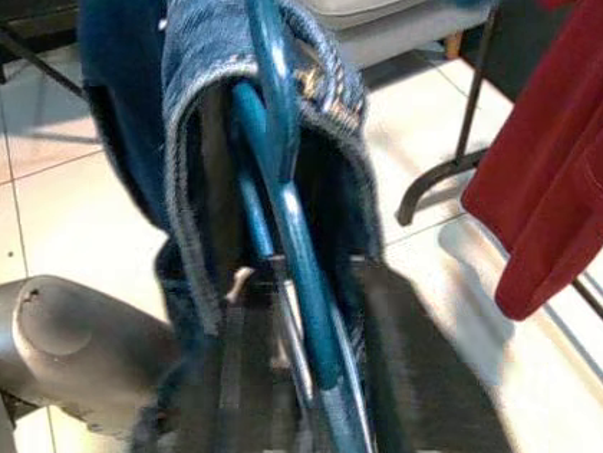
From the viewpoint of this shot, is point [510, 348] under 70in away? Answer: Yep
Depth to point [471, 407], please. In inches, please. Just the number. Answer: 3
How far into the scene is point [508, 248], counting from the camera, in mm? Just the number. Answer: 773
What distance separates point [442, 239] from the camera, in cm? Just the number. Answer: 111
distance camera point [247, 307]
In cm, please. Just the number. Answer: 9
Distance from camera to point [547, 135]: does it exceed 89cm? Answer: Nope
